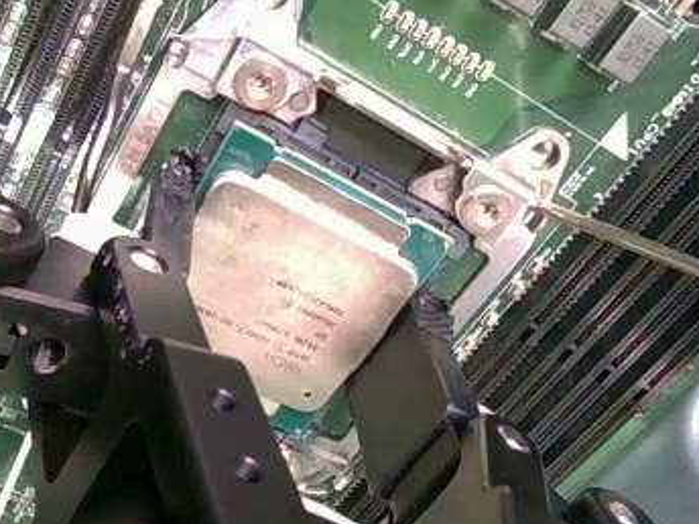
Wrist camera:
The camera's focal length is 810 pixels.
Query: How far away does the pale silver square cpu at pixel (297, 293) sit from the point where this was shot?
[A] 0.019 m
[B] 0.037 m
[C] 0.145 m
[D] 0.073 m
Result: [C] 0.145 m
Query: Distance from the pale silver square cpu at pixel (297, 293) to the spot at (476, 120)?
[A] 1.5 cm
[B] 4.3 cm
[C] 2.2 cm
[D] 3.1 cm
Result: [B] 4.3 cm
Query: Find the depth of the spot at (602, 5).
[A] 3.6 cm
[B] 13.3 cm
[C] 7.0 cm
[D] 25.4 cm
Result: [B] 13.3 cm
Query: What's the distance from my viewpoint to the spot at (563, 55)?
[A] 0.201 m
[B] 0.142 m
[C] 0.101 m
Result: [B] 0.142 m
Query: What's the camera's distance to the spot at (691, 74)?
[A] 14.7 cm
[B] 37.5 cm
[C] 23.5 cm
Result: [A] 14.7 cm
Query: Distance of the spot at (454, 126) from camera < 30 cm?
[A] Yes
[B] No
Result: [A] Yes
